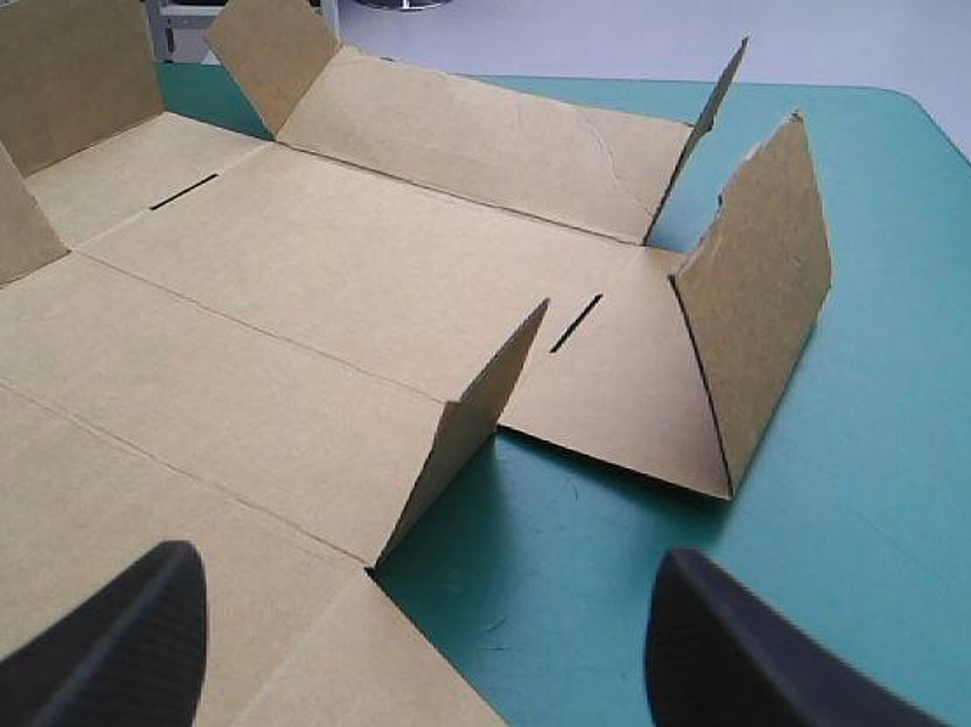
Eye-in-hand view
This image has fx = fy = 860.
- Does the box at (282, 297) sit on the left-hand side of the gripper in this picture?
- yep
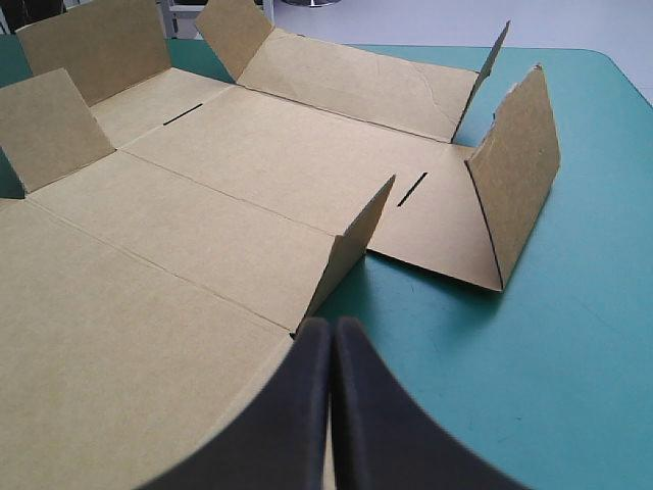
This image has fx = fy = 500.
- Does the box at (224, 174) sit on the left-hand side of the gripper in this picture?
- yep
